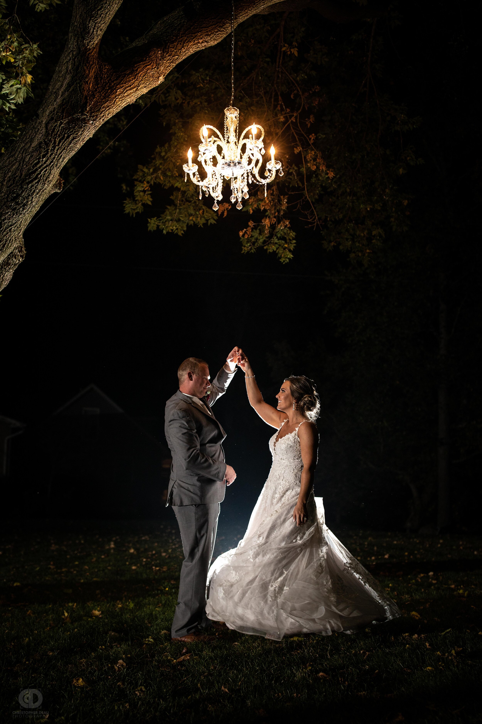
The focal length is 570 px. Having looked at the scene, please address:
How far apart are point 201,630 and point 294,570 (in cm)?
96

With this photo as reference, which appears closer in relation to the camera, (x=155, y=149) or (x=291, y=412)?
(x=291, y=412)

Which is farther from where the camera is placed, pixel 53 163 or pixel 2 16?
pixel 2 16

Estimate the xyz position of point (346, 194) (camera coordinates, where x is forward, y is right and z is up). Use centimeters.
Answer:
(961, 177, 280)

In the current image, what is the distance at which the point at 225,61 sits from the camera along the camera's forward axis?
9.38m

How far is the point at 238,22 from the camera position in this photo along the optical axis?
562 centimetres

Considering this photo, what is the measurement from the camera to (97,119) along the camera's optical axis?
512 cm

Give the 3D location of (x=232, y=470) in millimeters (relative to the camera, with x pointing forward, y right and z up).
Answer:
(5305, -79, -1006)

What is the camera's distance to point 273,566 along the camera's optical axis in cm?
492

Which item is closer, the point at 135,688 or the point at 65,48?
the point at 135,688

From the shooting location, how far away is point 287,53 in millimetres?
8969

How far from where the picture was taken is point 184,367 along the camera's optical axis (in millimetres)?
5172

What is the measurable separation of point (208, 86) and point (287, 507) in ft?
23.3

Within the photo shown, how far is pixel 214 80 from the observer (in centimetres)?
932

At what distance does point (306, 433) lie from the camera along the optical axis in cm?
518

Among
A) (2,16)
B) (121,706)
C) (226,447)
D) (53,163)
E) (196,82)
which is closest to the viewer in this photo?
(121,706)

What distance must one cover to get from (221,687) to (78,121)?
15.1 feet

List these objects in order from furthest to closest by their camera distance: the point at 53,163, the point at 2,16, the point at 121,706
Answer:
the point at 2,16
the point at 53,163
the point at 121,706

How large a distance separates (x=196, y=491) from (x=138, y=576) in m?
4.61

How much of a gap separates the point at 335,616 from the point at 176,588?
3330mm

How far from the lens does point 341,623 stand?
473cm

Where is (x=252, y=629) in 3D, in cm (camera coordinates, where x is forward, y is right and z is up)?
(475, 10, -221)

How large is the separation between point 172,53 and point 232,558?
15.3ft
